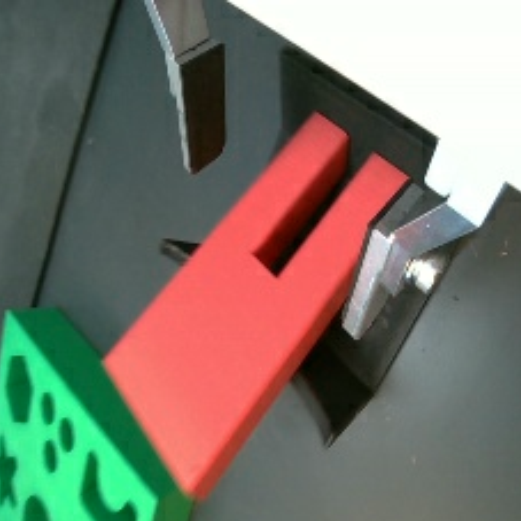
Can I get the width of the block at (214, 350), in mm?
66 millimeters.
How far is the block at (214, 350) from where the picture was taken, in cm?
15.9 centimeters.
